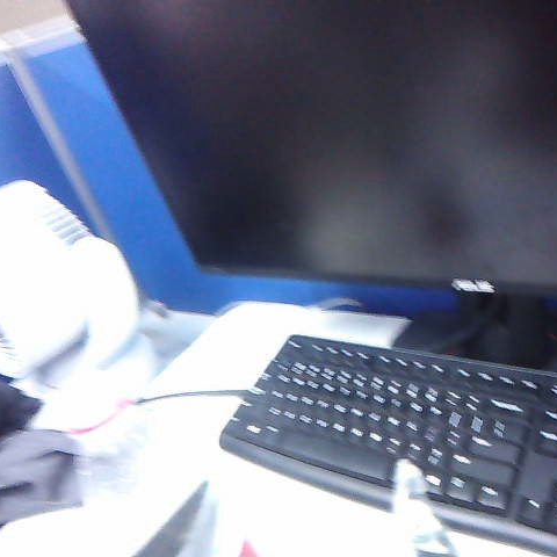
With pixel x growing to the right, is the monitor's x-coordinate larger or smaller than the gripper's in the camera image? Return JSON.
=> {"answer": "larger"}
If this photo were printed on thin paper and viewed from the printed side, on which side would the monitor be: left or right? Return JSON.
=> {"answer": "right"}
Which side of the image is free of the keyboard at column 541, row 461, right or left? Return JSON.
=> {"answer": "left"}
